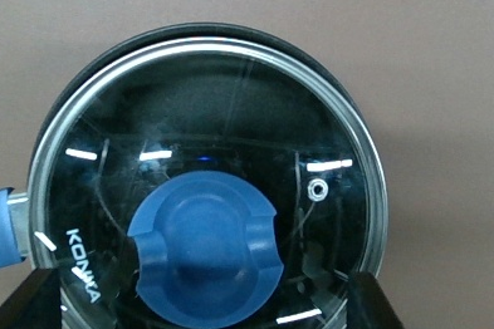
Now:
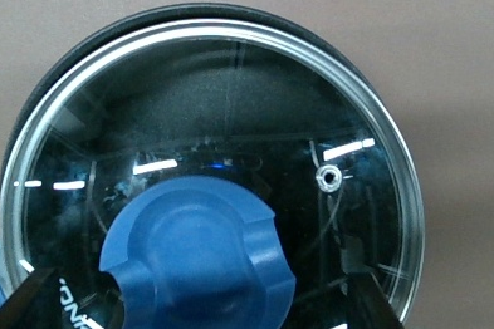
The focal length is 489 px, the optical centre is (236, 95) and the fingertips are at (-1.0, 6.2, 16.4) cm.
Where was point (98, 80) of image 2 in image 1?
[127, 76]
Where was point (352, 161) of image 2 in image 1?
[336, 178]
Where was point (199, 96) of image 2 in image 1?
[206, 96]
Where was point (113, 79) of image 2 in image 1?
[137, 74]
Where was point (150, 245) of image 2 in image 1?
[169, 221]
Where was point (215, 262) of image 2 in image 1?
[219, 243]
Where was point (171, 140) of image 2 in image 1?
[176, 132]
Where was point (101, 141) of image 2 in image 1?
[115, 124]
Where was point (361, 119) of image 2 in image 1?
[347, 143]
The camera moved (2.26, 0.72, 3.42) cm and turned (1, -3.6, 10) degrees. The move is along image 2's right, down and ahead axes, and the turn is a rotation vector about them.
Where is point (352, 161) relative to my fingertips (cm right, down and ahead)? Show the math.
Same point in image 1: (336, 178)
Lens distortion: small
With the camera's turn undone = (336, 178) rotated by (-1, 3.6, -10) degrees = (383, 166)
Disparity in x = 383 - 352 = 31 px
Pixels from centre = 383 - 236 = 147 px
Depth = (focal length * move right - pixels from centre * move ahead) / disparity = (489 * 2.26 - 147 * 3.42) / 31 = (1105.14 - 502.74) / 31 = 602.4 / 31 = 19.4 cm
Right of the camera = (x - centre x) * depth / focal length = (352 - 236) * 19.4 / 489 = 4.6 cm
Down from the camera = (y - centre y) * depth / focal length = (161 - 95) * 19.4 / 489 = 2.6 cm
Offset = (right, down, depth) - fingertips = (4.6, 2.6, 19.4) - (-1.0, 6.2, 16.4) = (5.6, -3.6, 3.0) cm
Would the fingertips close on that exact spot? no
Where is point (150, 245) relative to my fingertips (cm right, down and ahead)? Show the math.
Same point in image 1: (169, 221)
Lens distortion: small
With the camera's turn undone = (169, 221) rotated by (-1, 3.6, -10) degrees = (223, 236)
Disparity in x = 223 - 150 = 73 px
Pixels from centre = 223 - 236 = -13 px
Depth = (focal length * move right - pixels from centre * move ahead) / disparity = (489 * 2.26 - (-13) * 3.42) / 73 = (1105.14 - (-44.46)) / 73 = 1149.6 / 73 = 15.7 cm
Right of the camera = (x - centre x) * depth / focal length = (150 - 236) * 15.7 / 489 = -2.8 cm
Down from the camera = (y - centre y) * depth / focal length = (245 - 95) * 15.7 / 489 = 4.8 cm
Offset = (right, down, depth) - fingertips = (-2.8, 4.8, 15.7) - (-1.0, 6.2, 16.4) = (-1.8, -1.4, -0.7) cm
Would the fingertips close on that exact spot? maybe
